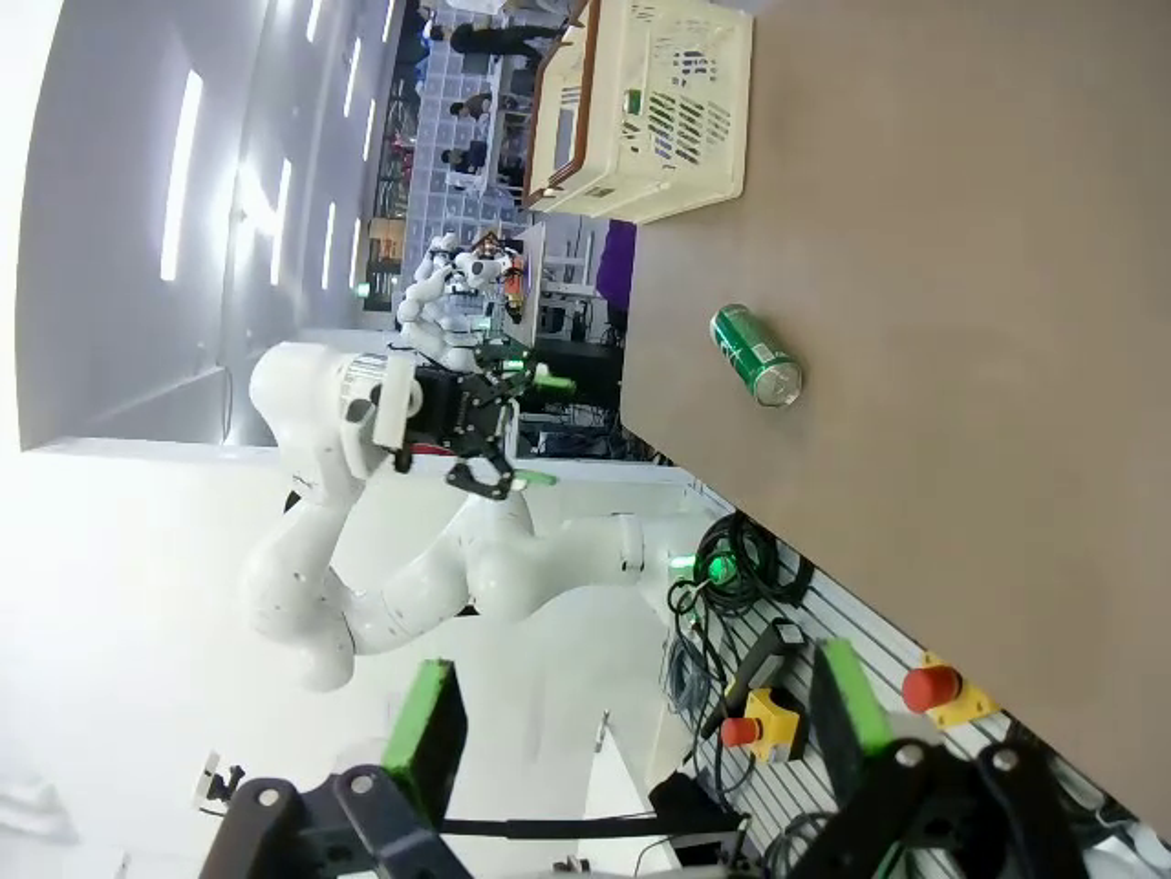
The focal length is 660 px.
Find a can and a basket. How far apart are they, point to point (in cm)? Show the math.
Can: at (754, 356), depth ≈ 61.4 cm
Basket: at (652, 101), depth ≈ 68.2 cm
Offset across the image ≈ 31.9 cm
Depth offset = 68.2 - 61.4 = 6.8 cm
Total distance = √(offset across the image² + depth offset²) = √(31.9² + 6.8²) = 32.6 cm
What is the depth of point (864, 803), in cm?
8.4
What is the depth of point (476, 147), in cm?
555.8
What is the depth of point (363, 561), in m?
1.853
